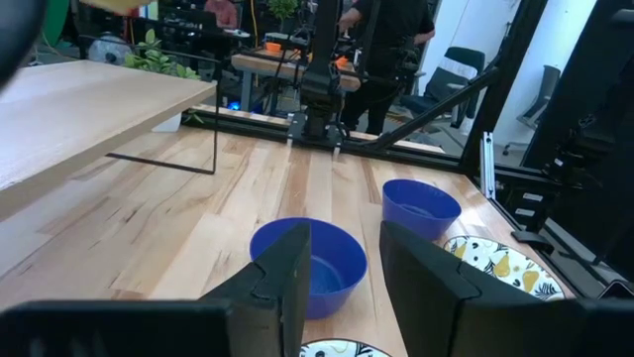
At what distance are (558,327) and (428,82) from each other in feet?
12.699

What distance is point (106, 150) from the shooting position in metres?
0.249

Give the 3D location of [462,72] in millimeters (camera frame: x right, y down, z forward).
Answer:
(1519, -1156, 3387)

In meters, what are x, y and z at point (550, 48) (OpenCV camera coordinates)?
(2.406, -1.391, 3.302)

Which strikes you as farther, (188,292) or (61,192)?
(61,192)

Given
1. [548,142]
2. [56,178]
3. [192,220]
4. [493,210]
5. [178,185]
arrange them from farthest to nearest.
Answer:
[548,142] > [493,210] > [178,185] > [192,220] > [56,178]

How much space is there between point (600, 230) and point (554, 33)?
6.992 feet

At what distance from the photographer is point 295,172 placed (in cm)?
62.1

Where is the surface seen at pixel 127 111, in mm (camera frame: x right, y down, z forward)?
(-185, -68, 308)

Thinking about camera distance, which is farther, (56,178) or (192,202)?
(192,202)

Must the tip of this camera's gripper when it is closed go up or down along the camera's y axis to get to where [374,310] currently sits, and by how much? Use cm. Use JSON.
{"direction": "down", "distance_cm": 11.7}

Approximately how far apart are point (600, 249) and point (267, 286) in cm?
308.7

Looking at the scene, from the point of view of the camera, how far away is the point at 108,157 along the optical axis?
54.2 centimetres

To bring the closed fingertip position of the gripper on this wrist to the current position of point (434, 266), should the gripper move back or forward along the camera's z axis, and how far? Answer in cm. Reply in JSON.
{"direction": "back", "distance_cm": 3.7}

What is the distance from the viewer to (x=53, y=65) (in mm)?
412

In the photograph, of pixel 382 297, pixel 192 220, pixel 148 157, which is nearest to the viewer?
pixel 382 297

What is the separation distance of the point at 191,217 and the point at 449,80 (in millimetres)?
3500

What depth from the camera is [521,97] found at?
3491mm

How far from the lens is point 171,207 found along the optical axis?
1.453ft

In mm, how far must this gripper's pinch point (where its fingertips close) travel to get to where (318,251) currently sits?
287

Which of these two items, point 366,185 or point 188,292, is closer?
point 188,292

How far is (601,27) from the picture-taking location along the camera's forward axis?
7.222 ft

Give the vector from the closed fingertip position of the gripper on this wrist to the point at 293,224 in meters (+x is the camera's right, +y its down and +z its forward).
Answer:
(-0.040, 0.032, 0.273)

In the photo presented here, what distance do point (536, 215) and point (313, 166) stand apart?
0.592 meters

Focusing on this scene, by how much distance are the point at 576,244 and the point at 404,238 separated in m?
3.193

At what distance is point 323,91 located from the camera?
0.654 metres

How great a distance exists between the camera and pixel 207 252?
37.5cm
